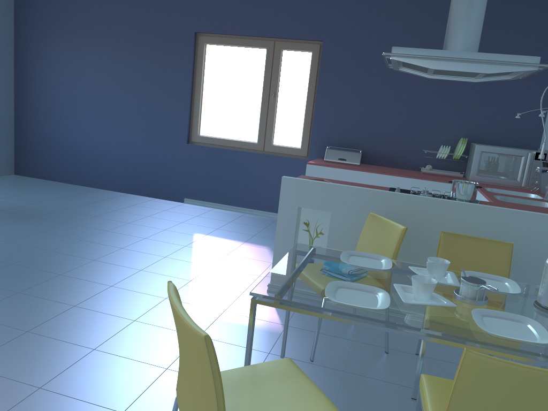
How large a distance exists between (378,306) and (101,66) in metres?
5.20

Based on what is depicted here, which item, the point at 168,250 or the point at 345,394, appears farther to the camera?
the point at 168,250

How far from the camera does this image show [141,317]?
266cm

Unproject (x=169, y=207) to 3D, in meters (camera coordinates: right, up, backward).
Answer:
(-1.19, -0.03, -5.40)

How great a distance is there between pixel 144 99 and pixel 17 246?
2619 mm

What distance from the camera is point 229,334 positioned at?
257cm

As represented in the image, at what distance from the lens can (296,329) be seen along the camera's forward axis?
8.91 feet

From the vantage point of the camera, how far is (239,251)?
407 centimetres

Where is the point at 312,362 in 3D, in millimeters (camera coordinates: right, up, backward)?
(192, -787, -2378)

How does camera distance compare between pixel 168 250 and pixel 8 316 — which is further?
pixel 168 250

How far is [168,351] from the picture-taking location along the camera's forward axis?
7.67ft

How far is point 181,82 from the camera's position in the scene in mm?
5491

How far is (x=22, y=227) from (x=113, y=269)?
129 cm

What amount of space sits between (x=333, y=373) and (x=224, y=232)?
250cm

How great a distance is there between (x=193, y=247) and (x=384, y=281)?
7.94 ft

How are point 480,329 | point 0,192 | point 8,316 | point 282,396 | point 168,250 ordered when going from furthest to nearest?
point 0,192 > point 168,250 > point 8,316 > point 480,329 > point 282,396

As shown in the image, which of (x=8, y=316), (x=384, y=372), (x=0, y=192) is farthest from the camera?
(x=0, y=192)

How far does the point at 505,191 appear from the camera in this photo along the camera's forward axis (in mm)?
4103

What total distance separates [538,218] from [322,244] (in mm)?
1379

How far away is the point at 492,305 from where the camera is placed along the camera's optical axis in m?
1.77

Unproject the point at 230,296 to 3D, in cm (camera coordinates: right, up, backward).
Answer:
(-28, -59, -309)

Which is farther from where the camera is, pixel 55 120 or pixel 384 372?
pixel 55 120

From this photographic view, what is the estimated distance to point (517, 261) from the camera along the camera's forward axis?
9.03 feet
